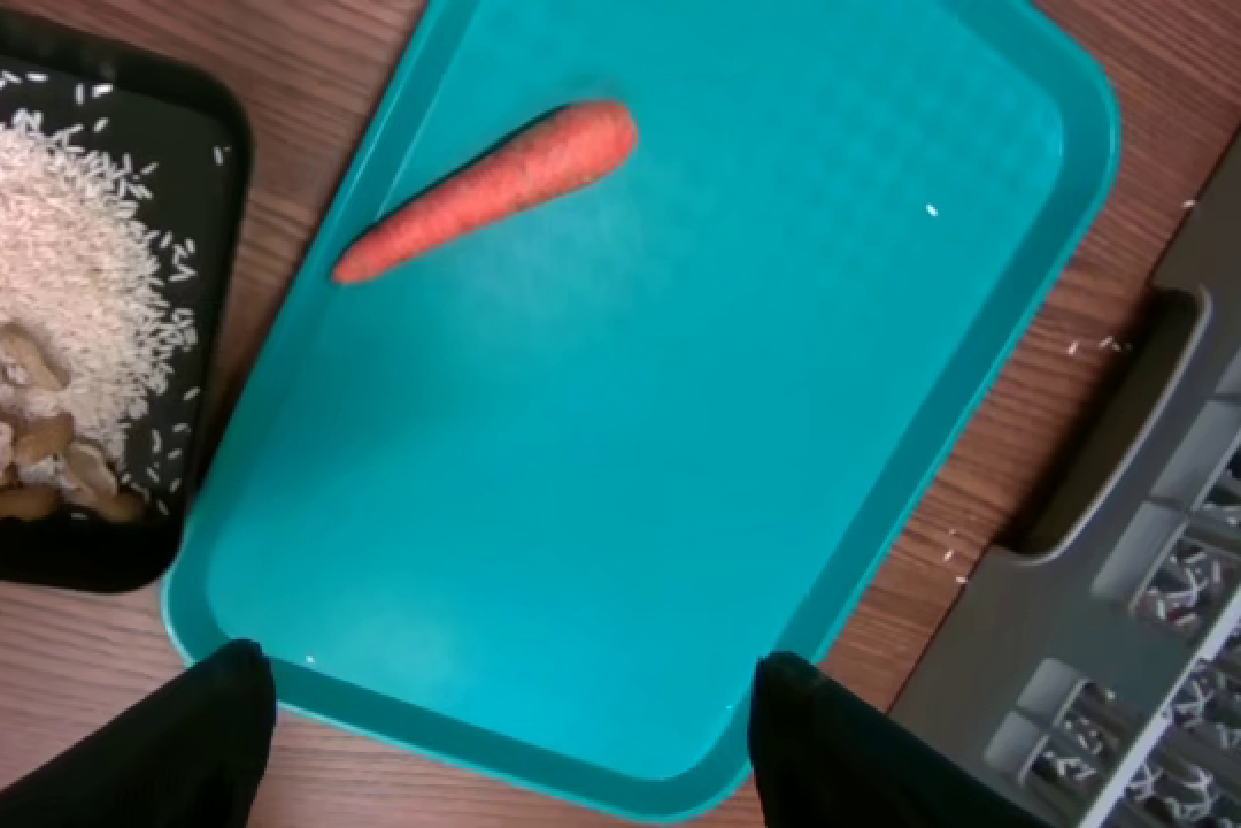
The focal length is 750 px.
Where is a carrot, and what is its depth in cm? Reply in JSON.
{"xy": [575, 146], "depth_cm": 27.5}
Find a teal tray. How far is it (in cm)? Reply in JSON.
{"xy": [591, 435], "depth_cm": 33.4}
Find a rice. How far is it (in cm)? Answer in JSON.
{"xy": [49, 267], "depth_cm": 26.5}
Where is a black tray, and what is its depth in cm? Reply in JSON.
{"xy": [173, 111], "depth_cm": 26.8}
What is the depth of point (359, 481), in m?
0.32
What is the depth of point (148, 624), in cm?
31.7
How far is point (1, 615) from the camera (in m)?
0.30
